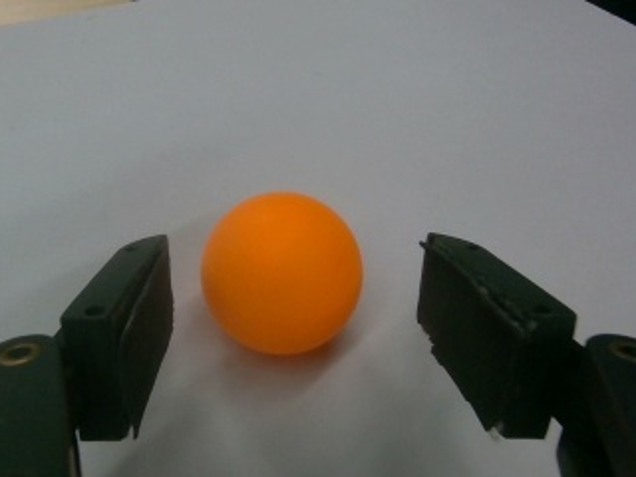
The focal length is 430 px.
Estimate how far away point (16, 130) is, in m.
0.151
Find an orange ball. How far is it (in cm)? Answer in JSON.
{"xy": [281, 261], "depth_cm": 9.2}
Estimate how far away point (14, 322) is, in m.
0.112
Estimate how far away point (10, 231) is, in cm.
12.7
